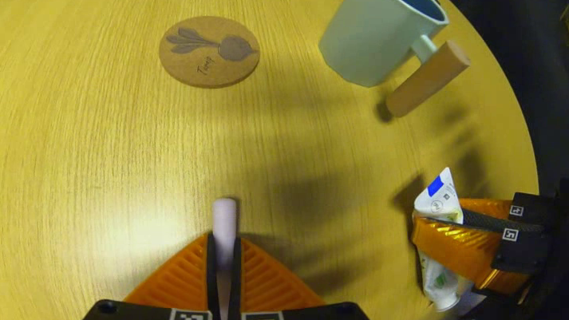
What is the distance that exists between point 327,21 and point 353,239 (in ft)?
0.801

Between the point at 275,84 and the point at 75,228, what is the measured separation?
18.6 centimetres

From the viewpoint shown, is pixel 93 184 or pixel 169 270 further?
pixel 93 184

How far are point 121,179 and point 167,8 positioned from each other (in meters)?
0.173

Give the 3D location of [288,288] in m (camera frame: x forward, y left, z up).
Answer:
(0.098, -0.005, -0.063)

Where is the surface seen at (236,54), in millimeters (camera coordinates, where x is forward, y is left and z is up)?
(181, 34, 93)

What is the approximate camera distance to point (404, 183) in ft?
0.700

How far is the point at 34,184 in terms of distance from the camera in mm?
108

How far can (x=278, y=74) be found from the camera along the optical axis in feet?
0.641

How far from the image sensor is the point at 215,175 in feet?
0.507

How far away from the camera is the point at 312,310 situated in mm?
75

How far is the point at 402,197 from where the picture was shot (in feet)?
0.686

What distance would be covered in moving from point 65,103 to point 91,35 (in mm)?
77

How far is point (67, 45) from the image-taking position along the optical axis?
0.440 feet

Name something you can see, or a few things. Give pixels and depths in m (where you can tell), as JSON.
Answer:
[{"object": "round wooden table", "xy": [37, 152], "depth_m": 0.113}, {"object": "coaster", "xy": [209, 51], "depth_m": 0.171}, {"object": "cup", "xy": [379, 41], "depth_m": 0.160}, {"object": "pale toothbrush", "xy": [224, 217], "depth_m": 0.141}, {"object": "tube", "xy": [434, 208]}]

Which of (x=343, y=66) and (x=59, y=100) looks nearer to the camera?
(x=59, y=100)

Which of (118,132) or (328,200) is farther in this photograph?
(328,200)

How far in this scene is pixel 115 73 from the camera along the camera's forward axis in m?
0.145
